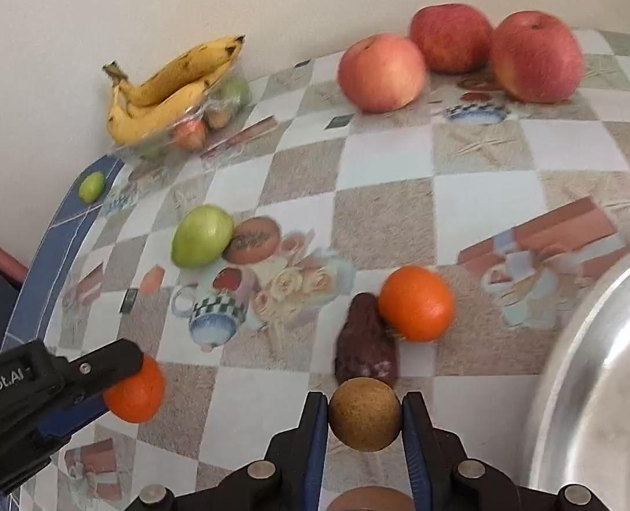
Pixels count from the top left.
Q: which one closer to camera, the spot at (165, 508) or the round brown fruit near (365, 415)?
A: spot at (165, 508)
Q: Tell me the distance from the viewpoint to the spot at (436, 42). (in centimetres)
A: 26.4
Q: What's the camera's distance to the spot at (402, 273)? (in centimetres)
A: 16.1
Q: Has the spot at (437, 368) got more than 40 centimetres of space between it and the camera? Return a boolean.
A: false
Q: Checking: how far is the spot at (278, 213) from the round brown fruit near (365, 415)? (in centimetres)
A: 18.5
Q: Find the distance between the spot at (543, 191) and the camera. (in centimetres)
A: 17.9
